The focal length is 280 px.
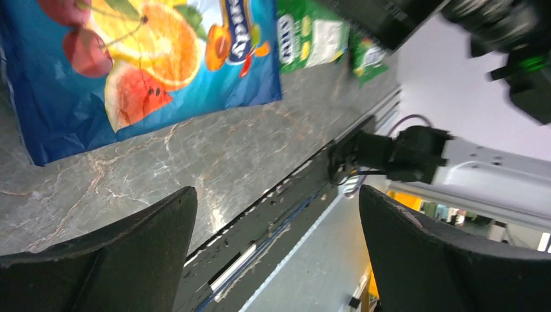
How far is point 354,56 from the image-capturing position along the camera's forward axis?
421 mm

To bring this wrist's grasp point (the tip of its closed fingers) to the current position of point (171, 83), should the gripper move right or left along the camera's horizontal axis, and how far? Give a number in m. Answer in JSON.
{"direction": "left", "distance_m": 0.061}

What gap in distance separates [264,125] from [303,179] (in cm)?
12.7

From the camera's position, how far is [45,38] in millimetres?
115

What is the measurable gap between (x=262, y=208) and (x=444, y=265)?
266 mm

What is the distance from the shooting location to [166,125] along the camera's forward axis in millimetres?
175

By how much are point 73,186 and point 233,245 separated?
170 mm

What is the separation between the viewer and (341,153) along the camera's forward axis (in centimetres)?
46.3

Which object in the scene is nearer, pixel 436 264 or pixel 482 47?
pixel 436 264

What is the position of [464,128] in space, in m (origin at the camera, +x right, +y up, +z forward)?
(0.448, 0.069, 0.677)

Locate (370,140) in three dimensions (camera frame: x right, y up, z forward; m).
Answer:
(0.157, 0.028, 0.487)

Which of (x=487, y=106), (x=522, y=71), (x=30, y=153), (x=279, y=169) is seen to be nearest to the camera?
(x=30, y=153)

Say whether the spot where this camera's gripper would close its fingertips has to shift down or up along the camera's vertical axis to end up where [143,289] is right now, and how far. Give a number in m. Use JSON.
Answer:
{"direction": "down", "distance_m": 0.024}

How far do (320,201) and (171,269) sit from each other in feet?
1.156

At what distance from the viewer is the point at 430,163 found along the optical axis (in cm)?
41.3

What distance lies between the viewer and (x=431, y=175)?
418mm

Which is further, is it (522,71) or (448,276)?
(522,71)

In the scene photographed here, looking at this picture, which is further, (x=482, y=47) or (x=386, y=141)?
(x=386, y=141)

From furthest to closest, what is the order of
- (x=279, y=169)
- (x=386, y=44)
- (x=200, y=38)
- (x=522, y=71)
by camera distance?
(x=279, y=169) → (x=522, y=71) → (x=386, y=44) → (x=200, y=38)

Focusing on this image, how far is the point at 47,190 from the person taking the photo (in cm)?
15.4

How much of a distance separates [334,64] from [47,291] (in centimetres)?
40.2

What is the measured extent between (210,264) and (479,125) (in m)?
0.682

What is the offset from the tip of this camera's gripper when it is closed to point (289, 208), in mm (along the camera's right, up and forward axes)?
(15, -51, 232)

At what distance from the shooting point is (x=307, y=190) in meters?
0.409

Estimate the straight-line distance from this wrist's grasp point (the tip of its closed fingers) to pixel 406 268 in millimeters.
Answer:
74

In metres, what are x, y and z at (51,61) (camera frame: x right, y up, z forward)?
(-0.097, 0.041, 0.118)

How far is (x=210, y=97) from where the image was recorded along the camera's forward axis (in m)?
0.194
